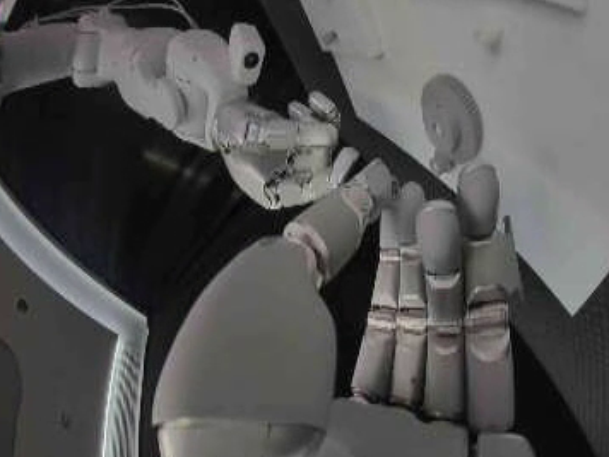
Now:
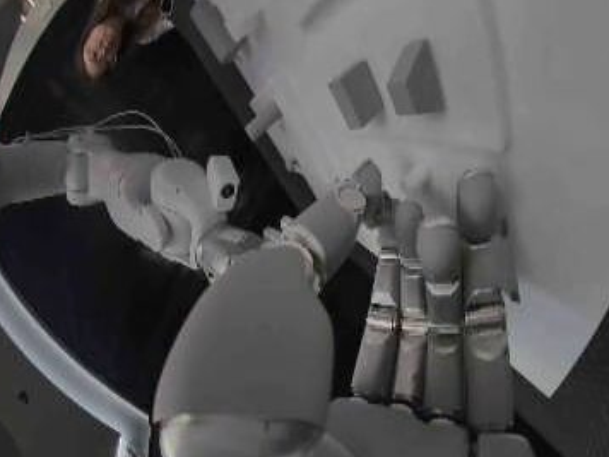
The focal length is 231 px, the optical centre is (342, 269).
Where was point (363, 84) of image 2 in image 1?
out of view
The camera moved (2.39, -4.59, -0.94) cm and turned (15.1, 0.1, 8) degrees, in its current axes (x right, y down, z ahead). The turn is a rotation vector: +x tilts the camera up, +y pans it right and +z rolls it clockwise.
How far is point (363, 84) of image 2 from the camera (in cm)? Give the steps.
Same point in image 1: out of view, so can't triangulate
Depth by eye ≈ 9.4 cm
